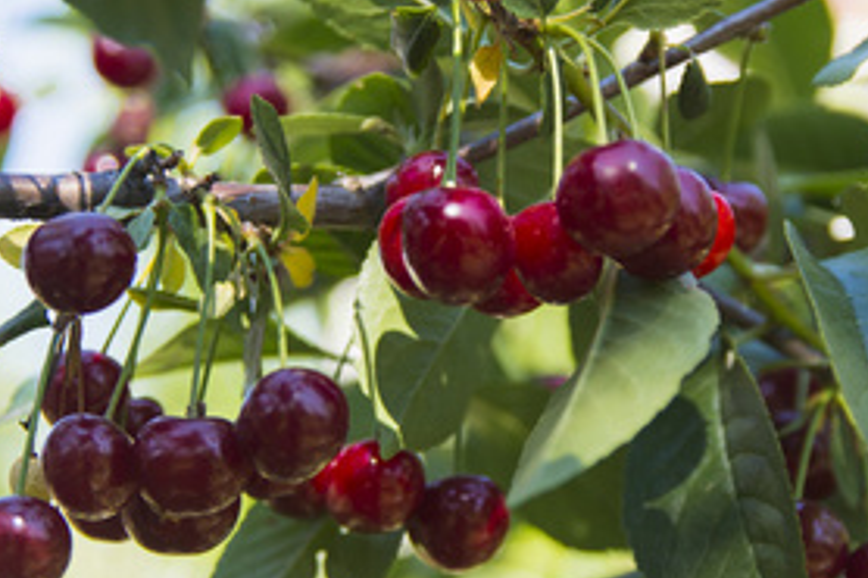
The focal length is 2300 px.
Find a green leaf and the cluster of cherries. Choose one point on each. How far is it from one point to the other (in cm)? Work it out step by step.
Green leaf: at (725, 535), depth ≈ 39.2 cm
Cluster of cherries: at (195, 451), depth ≈ 37.4 cm
Difference across the image ≈ 9.0 cm
Depth difference = 39.2 - 37.4 = 1.8 cm
Total distance = √(difference across the image² + depth difference²) = √(9.0² + 1.8²) = 9.2 cm
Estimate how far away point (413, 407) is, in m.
0.42
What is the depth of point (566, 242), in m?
0.35
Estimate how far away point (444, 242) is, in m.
0.35
